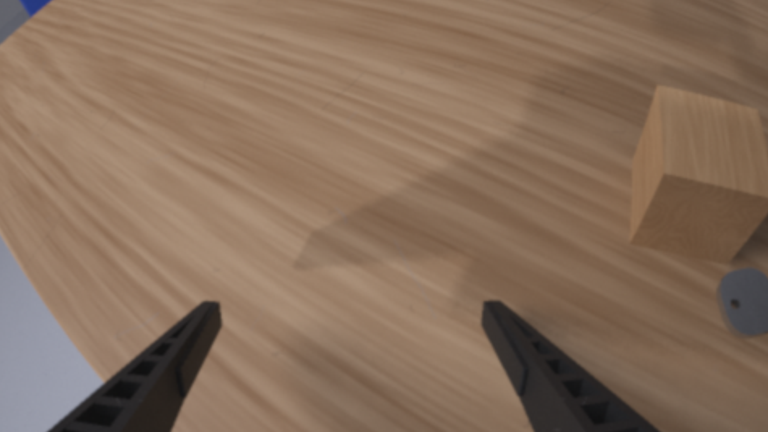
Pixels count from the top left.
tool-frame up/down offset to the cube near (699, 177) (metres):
0.046 up
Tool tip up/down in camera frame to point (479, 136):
up
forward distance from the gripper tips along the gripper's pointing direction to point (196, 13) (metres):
0.203
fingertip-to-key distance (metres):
0.140
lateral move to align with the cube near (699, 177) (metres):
0.101 right
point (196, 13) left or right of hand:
left
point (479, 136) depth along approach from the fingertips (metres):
0.064
